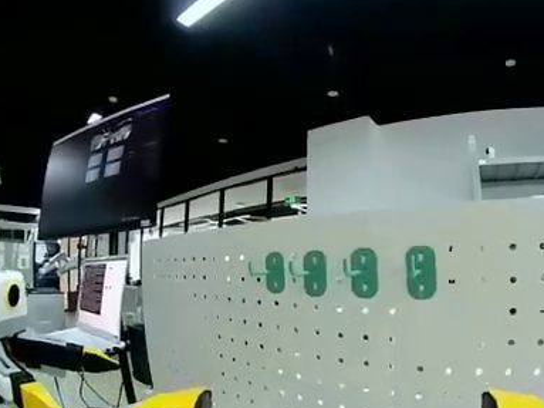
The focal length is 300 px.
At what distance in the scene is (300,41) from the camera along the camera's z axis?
228.1 centimetres

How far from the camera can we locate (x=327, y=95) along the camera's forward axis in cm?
285.5

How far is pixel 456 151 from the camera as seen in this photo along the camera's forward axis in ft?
7.677

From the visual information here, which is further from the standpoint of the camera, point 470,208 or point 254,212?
point 254,212

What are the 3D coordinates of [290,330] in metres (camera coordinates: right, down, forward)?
(0.016, 0.131, 0.294)

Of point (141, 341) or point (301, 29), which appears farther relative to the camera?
point (141, 341)

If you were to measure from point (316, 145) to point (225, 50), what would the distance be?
4.633 ft

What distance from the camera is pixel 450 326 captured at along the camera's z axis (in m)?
0.194

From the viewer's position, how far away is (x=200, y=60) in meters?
2.531

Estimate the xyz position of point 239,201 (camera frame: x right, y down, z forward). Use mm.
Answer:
(-513, -52, 4714)

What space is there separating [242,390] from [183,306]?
6.18 inches

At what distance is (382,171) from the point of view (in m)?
2.765

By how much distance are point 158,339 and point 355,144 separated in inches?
109.36

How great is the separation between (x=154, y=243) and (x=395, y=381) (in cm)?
44.9

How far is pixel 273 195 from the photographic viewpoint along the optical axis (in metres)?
4.251

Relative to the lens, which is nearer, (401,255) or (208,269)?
(401,255)

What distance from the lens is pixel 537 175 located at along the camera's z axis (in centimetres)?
168.3
